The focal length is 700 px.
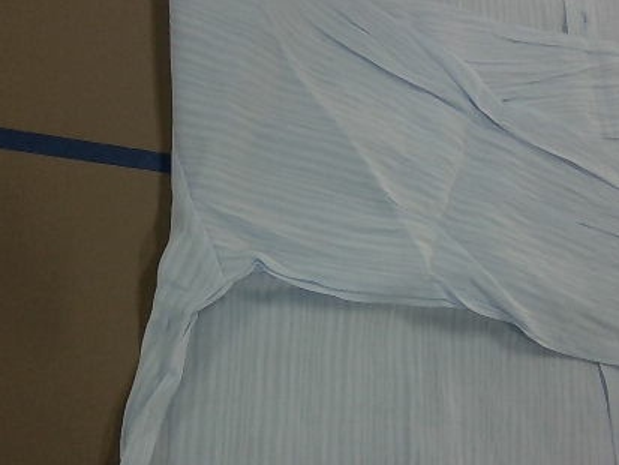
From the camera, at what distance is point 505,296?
36.8 centimetres

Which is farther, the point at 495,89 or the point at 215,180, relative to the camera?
the point at 495,89

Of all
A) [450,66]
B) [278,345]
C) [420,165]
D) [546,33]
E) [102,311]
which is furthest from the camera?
[546,33]

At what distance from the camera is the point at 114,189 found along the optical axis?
320mm

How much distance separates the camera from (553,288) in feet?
1.26

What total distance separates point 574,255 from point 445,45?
140 mm

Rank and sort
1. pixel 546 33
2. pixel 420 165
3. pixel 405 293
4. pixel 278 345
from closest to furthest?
pixel 278 345, pixel 405 293, pixel 420 165, pixel 546 33

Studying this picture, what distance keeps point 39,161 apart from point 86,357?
0.09 m

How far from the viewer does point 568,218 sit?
403mm

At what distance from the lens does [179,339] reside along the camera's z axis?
0.30 metres

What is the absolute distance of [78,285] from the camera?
0.996 ft

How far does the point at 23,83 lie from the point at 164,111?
66mm

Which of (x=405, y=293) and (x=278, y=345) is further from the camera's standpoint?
(x=405, y=293)

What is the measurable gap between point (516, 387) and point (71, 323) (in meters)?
0.23

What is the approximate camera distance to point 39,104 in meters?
0.32

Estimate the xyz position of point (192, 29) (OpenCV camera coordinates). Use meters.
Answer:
(-0.060, -0.103, 0.354)

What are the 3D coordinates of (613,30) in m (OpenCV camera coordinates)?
(0.195, -0.129, 0.458)

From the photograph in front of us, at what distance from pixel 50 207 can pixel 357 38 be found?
19.0 centimetres

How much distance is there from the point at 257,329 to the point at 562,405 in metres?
0.17

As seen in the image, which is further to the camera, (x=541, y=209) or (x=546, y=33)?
(x=546, y=33)

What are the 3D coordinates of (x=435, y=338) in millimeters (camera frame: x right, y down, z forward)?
(64, 54, 358)

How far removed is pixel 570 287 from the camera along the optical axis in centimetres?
38.9

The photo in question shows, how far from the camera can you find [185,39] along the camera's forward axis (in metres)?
0.35
